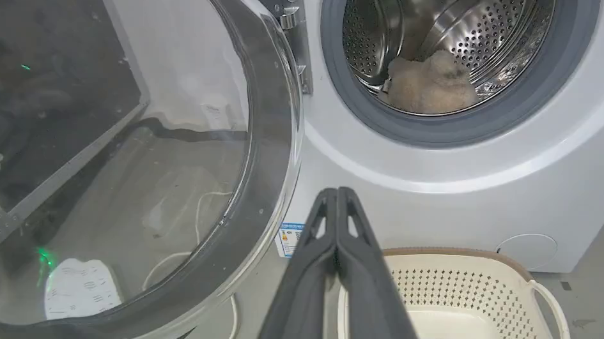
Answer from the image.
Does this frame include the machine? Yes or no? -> Yes
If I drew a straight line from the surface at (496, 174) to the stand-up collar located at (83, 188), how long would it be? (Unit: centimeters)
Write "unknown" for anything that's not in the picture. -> unknown
